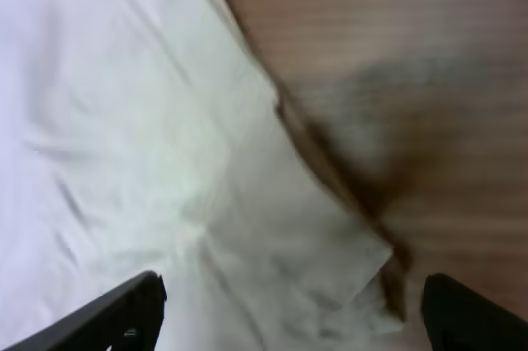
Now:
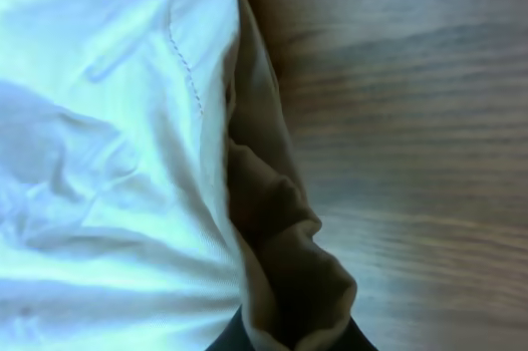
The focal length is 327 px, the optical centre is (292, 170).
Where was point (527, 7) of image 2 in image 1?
out of view
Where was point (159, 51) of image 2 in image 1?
[29, 89]
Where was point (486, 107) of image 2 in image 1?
[476, 186]
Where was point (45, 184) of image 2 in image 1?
out of view
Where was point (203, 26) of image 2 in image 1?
[80, 58]
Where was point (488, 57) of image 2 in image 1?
[475, 110]
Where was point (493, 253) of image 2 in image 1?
out of view
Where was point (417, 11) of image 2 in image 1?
[364, 40]
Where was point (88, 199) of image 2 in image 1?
out of view
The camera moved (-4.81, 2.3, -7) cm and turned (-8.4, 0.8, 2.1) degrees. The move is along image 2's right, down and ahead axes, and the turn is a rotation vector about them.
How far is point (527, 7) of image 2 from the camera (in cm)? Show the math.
Same point in image 1: out of view, so can't triangulate
Estimated depth ~ 17.3 cm
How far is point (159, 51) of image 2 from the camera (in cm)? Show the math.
Same point in image 1: (29, 89)
Lens distortion: small
Corrected for the turn = (29, 89) rotated by (8.4, -0.8, -2.1) degrees = (5, 45)
Disparity in x = 5 - 159 = -154 px
Pixels from centre = 5 - 292 = -287 px
Depth = (focal length * move right - pixels from centre * move ahead) / disparity = (327 * (-4.81) - (-287) * (-7)) / (-154) = (-1572.87 - 2009) / (-154) = -3581.87 / (-154) = 23.3 cm
